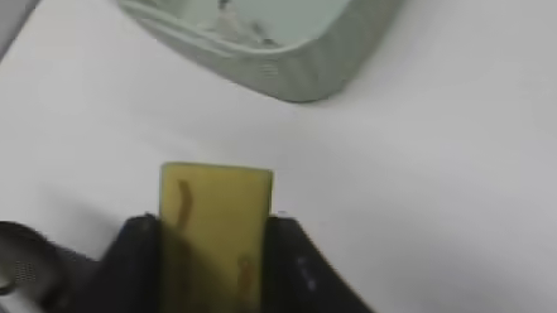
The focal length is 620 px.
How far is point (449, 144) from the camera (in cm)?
32.0
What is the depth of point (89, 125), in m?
0.394
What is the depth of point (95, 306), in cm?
8.6
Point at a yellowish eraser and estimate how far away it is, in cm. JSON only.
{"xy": [215, 207], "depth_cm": 11.1}
